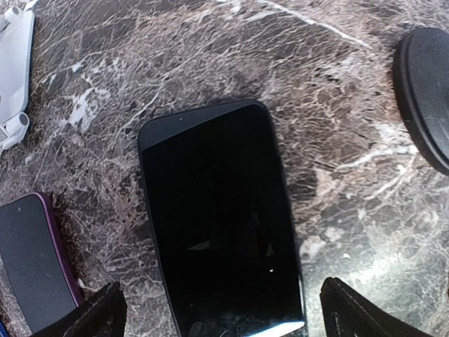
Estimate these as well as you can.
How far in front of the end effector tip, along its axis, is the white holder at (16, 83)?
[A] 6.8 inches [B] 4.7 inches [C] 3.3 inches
[C]

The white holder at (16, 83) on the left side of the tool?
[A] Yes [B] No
[A]

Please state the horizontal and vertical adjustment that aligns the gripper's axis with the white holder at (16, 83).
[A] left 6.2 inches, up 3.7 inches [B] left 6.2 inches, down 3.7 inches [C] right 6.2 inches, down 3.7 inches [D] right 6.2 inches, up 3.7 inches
[A]

